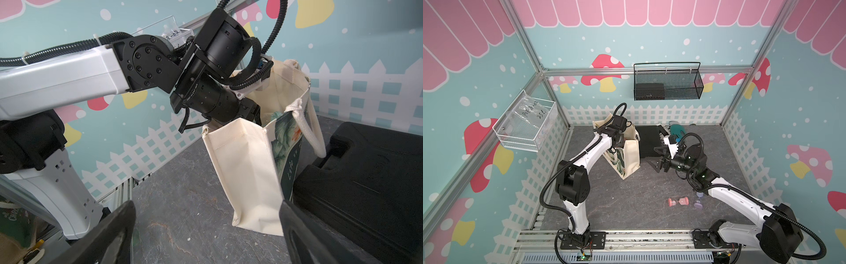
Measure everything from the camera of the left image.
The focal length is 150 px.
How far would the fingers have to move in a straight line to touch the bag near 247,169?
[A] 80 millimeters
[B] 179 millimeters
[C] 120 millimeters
[B]

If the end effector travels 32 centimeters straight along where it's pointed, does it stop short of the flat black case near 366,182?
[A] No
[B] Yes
[A]

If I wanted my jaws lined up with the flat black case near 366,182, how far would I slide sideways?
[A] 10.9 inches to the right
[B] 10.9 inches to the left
[A]

